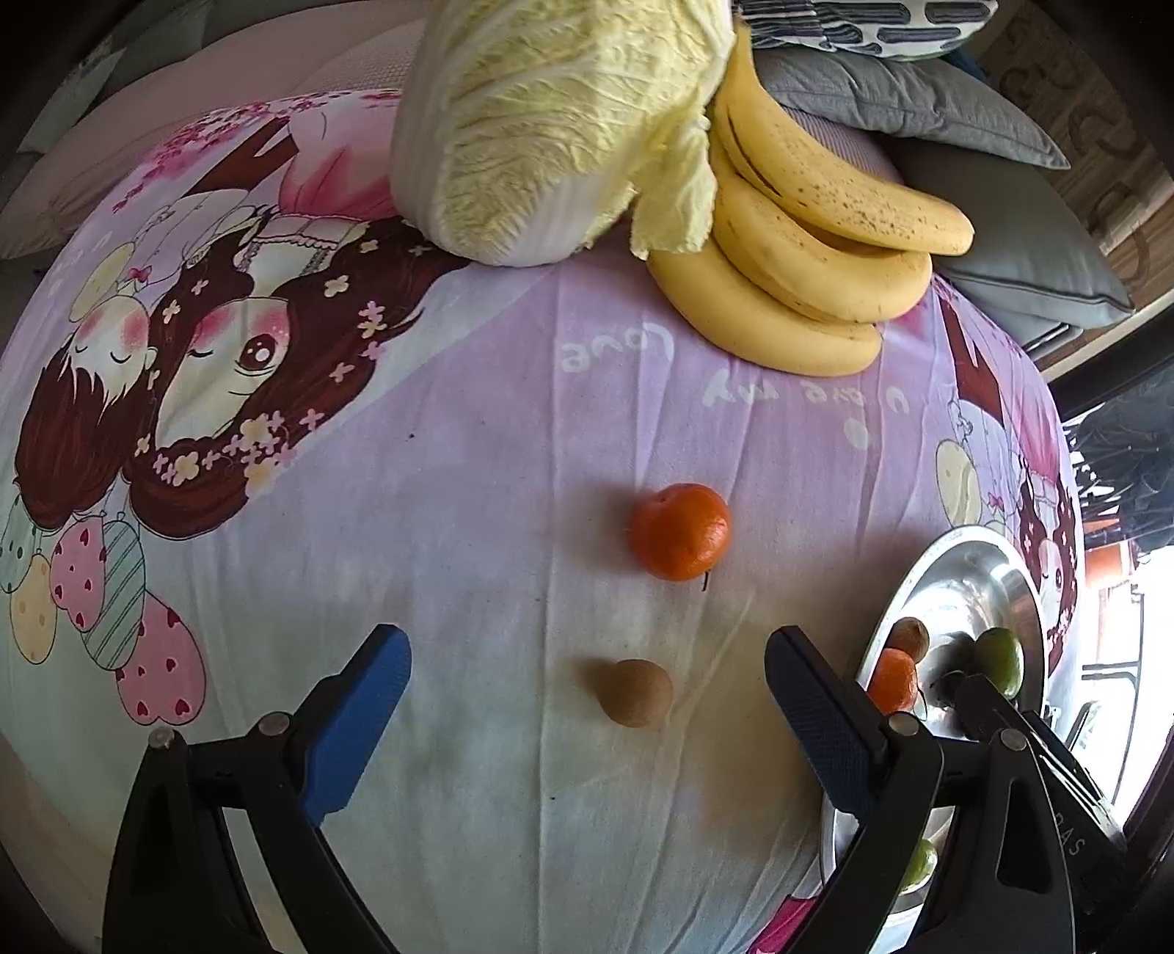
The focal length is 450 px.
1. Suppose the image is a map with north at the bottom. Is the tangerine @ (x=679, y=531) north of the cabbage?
Yes.
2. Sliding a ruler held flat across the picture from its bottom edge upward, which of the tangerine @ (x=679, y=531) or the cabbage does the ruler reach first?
The tangerine.
